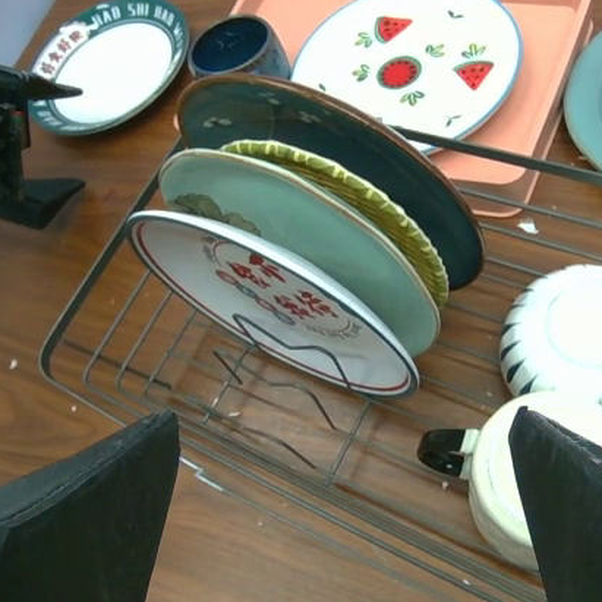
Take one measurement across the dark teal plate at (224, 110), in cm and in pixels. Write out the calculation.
Physical size ≈ 17.9 cm
Edges: (193, 84), (483, 242)
Apparent size = sqrt((483 - 193)^2 + (242 - 84)^2) = 330 px
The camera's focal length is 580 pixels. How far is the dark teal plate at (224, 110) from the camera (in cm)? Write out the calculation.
Distance from the camera = focal length * physical size / apparent size = 580 * 17.9 / 330 = 31.5 cm
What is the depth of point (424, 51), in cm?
51.5
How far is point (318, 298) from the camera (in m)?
0.336
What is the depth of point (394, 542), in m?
0.394
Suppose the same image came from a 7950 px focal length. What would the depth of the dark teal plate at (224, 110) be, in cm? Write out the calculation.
Distance from the camera = focal length * physical size / apparent size = 7950 * 17.9 / 330 = 431.2 cm
